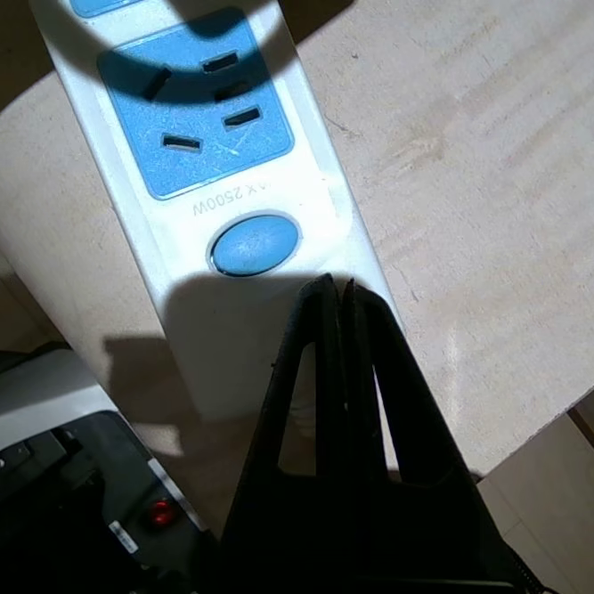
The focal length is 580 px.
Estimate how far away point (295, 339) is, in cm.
11.3
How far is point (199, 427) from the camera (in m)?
0.161
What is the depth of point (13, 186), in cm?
15.8
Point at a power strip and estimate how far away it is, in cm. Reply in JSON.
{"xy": [215, 259], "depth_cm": 13.1}
